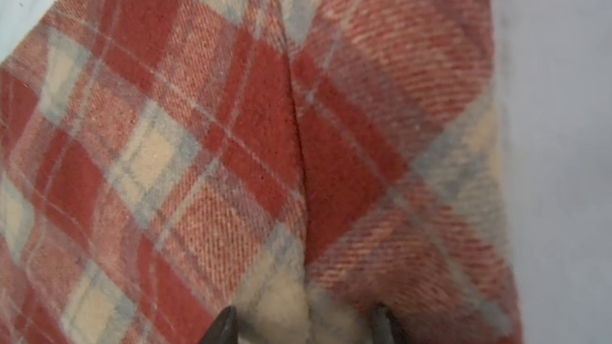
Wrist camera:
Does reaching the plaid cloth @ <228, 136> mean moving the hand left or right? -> left
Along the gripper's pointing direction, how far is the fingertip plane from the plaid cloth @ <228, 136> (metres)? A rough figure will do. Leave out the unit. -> 0.03
